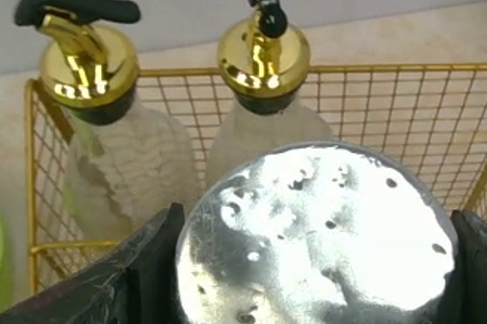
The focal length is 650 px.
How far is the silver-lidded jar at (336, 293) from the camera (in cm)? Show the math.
True size ≈ 5.1 cm
Edge pixels: (176, 293), (460, 293)
Size in pixels = 460 - 176 = 284 px
Depth = focal length · true size / size in pixels = 650 · 5.1 / 284 = 11.7 cm
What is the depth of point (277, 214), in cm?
12.0
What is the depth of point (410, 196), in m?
0.122
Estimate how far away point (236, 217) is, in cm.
12.0
